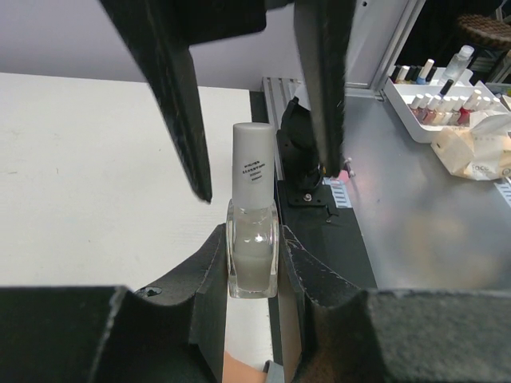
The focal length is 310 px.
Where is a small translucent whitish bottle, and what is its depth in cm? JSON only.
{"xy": [252, 219], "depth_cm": 12.2}
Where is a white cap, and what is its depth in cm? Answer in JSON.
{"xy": [465, 52], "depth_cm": 75.9}
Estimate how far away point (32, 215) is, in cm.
47.1
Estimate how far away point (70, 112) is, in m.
0.623
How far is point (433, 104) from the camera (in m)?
0.711
